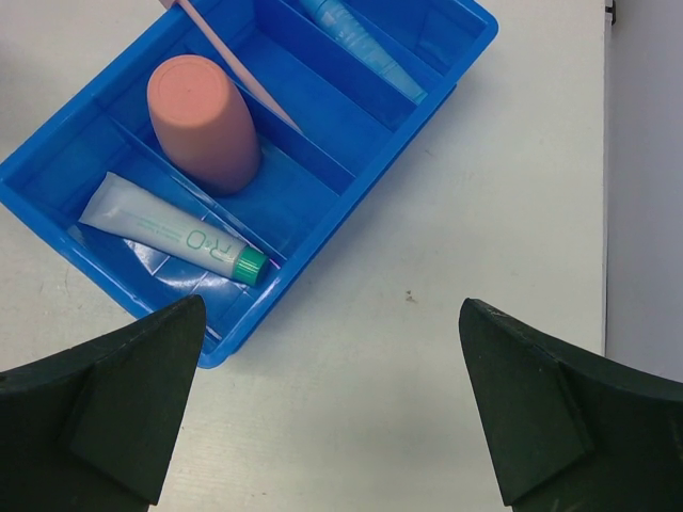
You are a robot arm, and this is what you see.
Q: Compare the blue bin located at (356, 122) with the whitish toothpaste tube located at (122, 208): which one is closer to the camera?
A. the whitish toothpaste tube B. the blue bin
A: A. the whitish toothpaste tube
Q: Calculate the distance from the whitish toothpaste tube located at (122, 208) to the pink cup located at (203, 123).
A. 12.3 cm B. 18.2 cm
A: A. 12.3 cm
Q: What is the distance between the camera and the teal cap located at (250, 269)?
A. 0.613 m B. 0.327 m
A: B. 0.327 m
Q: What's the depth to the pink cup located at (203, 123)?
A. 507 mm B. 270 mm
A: B. 270 mm
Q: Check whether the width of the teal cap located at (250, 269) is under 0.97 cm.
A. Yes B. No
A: B. No
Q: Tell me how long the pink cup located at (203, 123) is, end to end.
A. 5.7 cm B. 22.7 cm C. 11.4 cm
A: C. 11.4 cm
